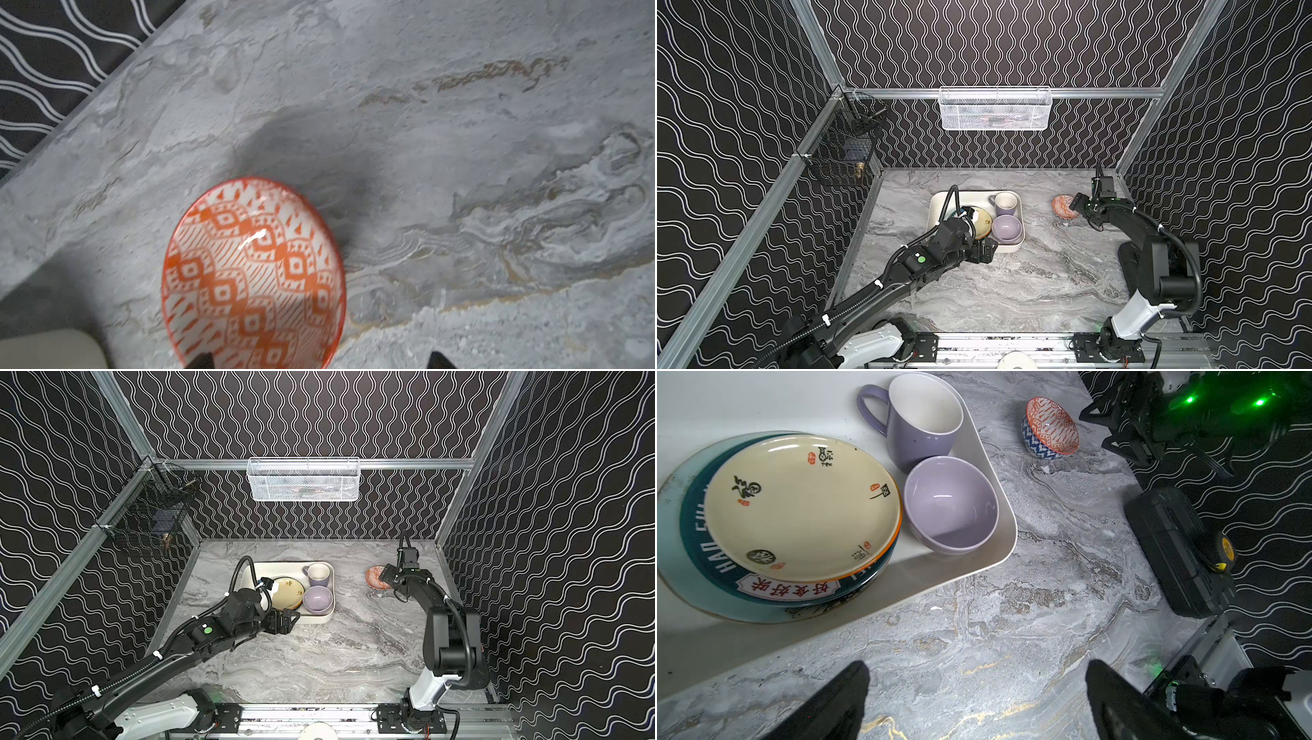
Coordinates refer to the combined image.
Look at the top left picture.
Robot, how far are your fingertips from the orange-patterned bowl located at (253,291)?
Answer:
10.6 centimeters
